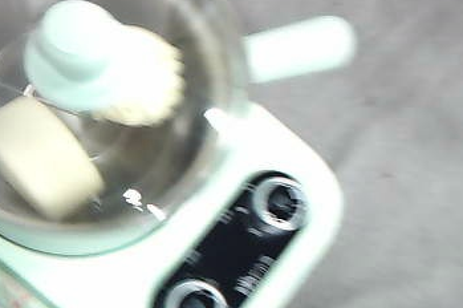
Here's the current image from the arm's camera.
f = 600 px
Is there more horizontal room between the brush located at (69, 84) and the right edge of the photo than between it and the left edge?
yes
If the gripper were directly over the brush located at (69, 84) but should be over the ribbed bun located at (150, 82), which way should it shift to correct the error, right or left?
right
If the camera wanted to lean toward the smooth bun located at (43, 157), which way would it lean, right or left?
left
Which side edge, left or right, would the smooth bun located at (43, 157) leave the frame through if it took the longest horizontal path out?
right
